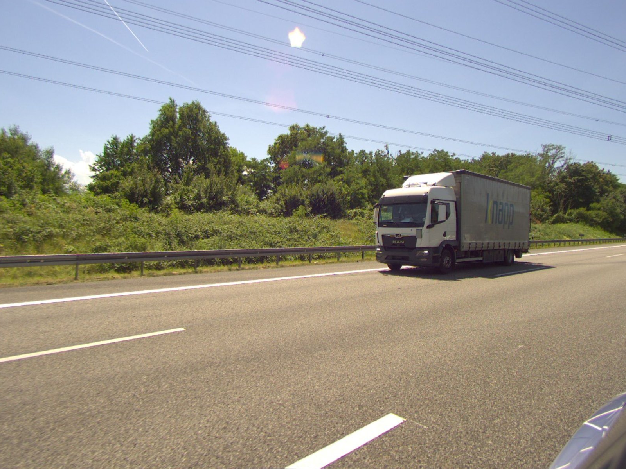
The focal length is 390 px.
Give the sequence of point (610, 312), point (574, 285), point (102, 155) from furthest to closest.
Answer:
point (102, 155)
point (574, 285)
point (610, 312)

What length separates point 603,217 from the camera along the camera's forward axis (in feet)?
271

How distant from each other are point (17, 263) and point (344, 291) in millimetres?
8882

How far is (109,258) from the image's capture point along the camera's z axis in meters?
11.8

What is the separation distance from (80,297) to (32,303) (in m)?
1.22

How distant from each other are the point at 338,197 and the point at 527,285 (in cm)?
2325

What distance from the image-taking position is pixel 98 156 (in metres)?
45.3

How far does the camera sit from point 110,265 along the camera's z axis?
44.7 feet

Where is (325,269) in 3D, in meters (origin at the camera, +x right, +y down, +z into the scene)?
(0.44, 1.27, 14.60)

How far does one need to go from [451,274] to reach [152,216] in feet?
43.8

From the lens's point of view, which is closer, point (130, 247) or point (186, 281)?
point (186, 281)

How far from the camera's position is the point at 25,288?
29.7 ft

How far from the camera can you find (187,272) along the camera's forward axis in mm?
13075

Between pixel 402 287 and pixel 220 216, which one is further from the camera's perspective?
pixel 220 216

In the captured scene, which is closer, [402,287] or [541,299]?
[541,299]

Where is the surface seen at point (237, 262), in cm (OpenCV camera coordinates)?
(-333, 118, 1695)

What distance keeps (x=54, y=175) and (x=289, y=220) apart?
30.3m

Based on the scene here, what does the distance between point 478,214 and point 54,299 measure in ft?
47.1

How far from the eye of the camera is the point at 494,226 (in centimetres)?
1657

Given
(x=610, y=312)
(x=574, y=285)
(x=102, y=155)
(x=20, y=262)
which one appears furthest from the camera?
(x=102, y=155)

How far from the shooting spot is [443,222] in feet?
45.9

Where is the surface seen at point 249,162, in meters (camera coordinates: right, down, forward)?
(-9.23, -10.00, 55.43)

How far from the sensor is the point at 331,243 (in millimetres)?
23150
